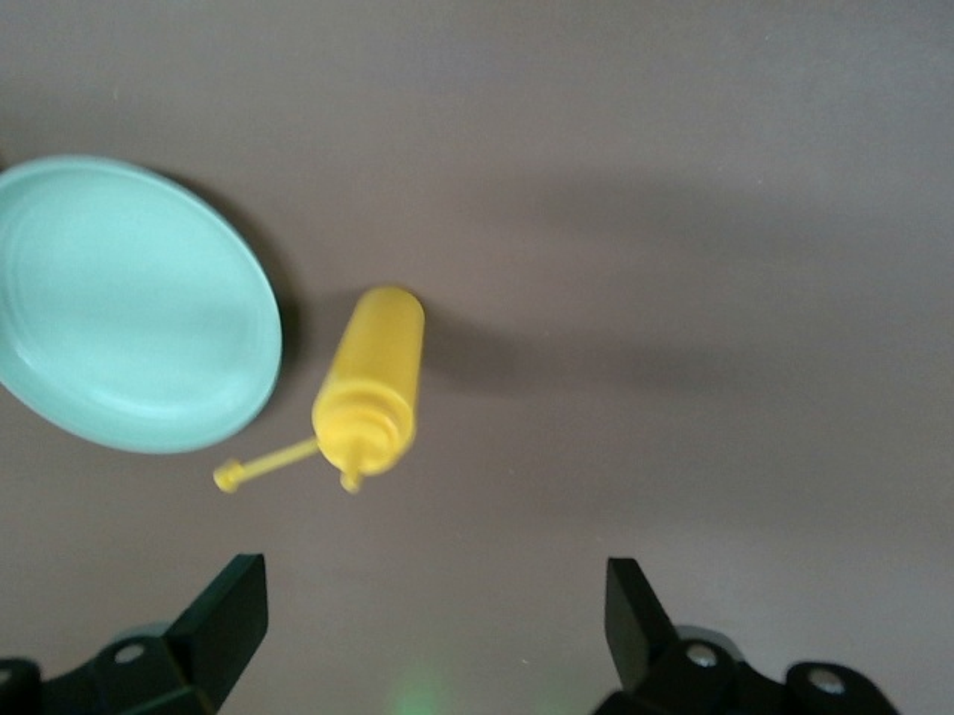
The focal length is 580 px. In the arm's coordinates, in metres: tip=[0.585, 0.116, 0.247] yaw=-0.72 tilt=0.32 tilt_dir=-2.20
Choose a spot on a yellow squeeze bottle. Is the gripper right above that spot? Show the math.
Yellow squeeze bottle: pixel (365, 402)
Spot straight below the gripper: (449, 293)
Error right in the image ≈ -0.037 m
Error up in the image ≈ -0.006 m
Image right, in the arm's axes = (cos(yaw), sin(yaw)) = (cos(-0.72), sin(-0.72)) = (0.752, -0.659)
Image up, in the arm's axes = (-sin(yaw), cos(yaw)) = (0.659, 0.752)
Move = error right * image right + error up * image up = -0.037 * (0.752, -0.659) + (-0.006) * (0.659, 0.752) = (-0.032, 0.020) m
Target = tip + move = (0.585, 0.116) + (-0.032, 0.020) = (0.553, 0.136) m
Distance to move = sqrt((-0.032)^2 + 0.020^2) = 0.038 m
Lined up (within 0.02 m)? 0.038 >= 0.02, so no
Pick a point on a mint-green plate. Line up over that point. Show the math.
Mint-green plate: pixel (140, 326)
Spot straight below the gripper: (449, 293)
Error right in the image ≈ -0.212 m
Error up in the image ≈ -0.021 m
Image right, in the arm's axes = (cos(yaw), sin(yaw)) = (cos(-0.72), sin(-0.72)) = (0.752, -0.659)
Image up, in the arm's axes = (-sin(yaw), cos(yaw)) = (0.659, 0.752)
Move = error right * image right + error up * image up = -0.212 * (0.752, -0.659) + (-0.021) * (0.659, 0.752) = (-0.173, 0.124) m
Target = tip + move = (0.585, 0.116) + (-0.173, 0.124) = (0.412, 0.240) m
Distance to move = sqrt((-0.173)^2 + 0.124^2) = 0.213 m
Lined up before the move (within 0.02 m)? 0.213 >= 0.02, so no
